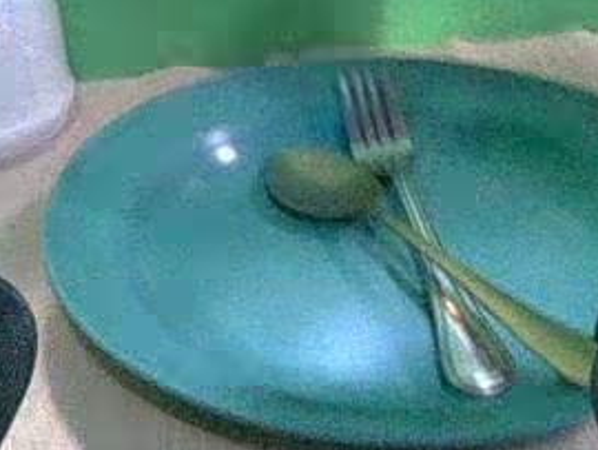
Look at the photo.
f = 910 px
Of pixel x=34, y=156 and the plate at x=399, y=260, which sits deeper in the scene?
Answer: pixel x=34, y=156
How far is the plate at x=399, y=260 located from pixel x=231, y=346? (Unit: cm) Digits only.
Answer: 6.7
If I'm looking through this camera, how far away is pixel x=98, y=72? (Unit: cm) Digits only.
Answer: 46.3
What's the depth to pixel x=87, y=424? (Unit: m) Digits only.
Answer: 0.255
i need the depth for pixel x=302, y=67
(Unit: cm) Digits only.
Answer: 38.2
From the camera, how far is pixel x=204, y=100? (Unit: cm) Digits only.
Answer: 36.6
